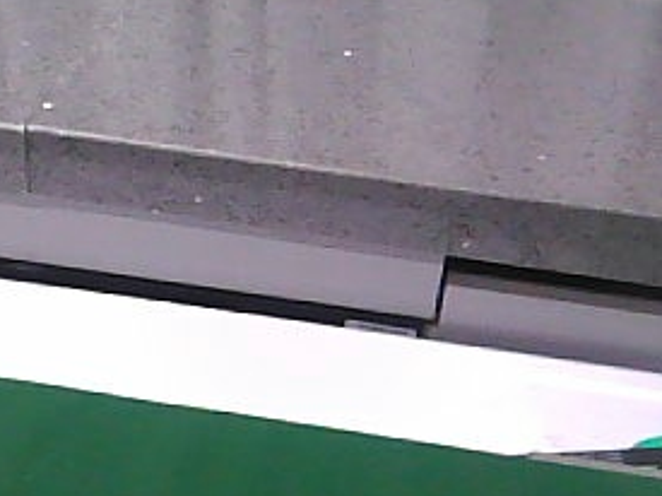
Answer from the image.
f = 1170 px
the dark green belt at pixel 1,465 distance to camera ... 41.1cm.
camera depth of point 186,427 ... 43.6cm.
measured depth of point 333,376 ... 58.4cm.
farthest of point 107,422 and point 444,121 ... Point 444,121.
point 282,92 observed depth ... 65.0cm.
